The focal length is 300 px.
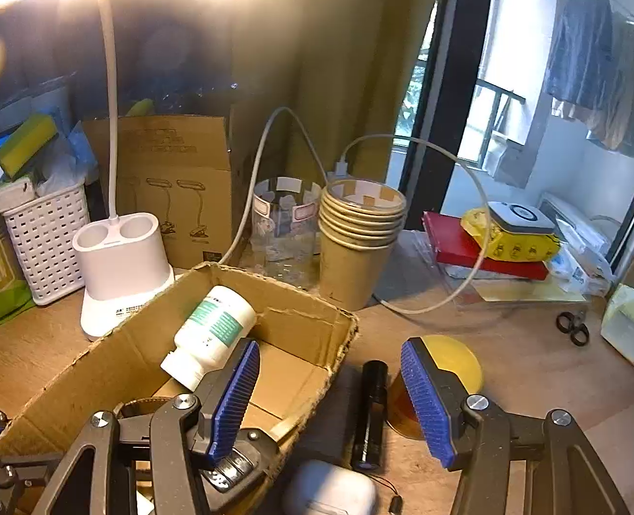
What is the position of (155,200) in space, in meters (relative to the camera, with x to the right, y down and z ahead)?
(-0.161, -0.057, 0.268)

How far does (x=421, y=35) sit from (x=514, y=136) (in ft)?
6.782

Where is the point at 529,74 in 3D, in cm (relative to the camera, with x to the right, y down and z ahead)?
(149.0, -132.0, 145.1)

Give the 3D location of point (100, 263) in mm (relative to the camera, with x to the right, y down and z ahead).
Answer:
(-194, 4, 219)

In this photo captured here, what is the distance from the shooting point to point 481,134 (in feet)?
6.171

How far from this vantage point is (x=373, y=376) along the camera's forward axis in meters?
0.213

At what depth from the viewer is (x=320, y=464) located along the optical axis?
0.497ft

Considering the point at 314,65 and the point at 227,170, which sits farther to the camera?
the point at 314,65

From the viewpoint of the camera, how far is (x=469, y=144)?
1.965 meters

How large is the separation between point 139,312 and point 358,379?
0.565 feet

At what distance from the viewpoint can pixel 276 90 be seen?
0.317m

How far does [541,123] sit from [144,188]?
2.326 meters

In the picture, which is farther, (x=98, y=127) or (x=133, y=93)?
(x=133, y=93)

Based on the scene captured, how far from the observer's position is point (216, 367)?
18.9 centimetres

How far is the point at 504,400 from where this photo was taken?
0.684 feet

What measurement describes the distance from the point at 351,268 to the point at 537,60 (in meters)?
2.298

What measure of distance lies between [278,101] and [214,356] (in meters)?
0.292

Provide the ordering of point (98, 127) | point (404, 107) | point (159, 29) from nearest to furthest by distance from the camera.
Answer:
point (98, 127) → point (159, 29) → point (404, 107)

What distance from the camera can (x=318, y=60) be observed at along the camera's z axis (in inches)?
11.84

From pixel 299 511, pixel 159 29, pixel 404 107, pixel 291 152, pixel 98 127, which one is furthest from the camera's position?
pixel 291 152

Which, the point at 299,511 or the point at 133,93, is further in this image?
the point at 133,93

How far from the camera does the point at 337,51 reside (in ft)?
0.958

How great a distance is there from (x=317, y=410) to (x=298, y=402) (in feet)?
0.053
